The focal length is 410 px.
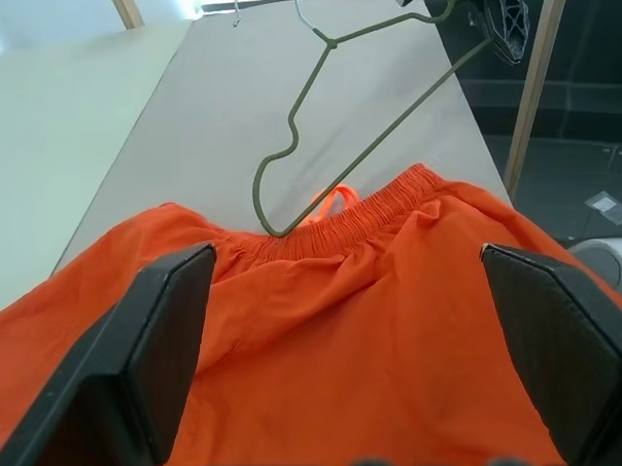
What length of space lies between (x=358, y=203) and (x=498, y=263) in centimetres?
20.6

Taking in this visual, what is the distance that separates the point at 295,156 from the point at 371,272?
17.7cm

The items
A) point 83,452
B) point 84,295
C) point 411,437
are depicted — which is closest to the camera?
point 83,452

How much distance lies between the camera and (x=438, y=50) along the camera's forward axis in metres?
0.49

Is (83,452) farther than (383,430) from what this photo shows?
No

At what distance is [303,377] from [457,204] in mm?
153

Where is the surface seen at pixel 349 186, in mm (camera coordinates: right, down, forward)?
(34, -41, 362)

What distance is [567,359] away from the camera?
0.07 metres

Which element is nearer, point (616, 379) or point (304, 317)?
point (616, 379)

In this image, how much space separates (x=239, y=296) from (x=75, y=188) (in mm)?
297

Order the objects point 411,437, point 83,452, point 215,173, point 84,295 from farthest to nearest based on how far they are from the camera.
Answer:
point 215,173, point 84,295, point 411,437, point 83,452

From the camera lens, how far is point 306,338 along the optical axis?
25.3 centimetres

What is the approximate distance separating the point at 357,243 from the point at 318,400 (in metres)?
0.11

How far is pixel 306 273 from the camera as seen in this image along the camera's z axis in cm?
27.1

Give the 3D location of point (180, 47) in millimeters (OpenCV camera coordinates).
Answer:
(-208, -297, 651)

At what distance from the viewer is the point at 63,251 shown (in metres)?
0.38

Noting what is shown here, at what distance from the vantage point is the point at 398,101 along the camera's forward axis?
0.43 m

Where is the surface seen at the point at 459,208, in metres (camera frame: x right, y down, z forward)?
(0.100, -0.017, 0.276)

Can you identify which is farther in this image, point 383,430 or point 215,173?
point 215,173

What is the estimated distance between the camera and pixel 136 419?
63 millimetres

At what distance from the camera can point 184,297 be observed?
0.262 ft

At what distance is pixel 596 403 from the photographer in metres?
0.06

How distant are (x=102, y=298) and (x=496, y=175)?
0.32 meters
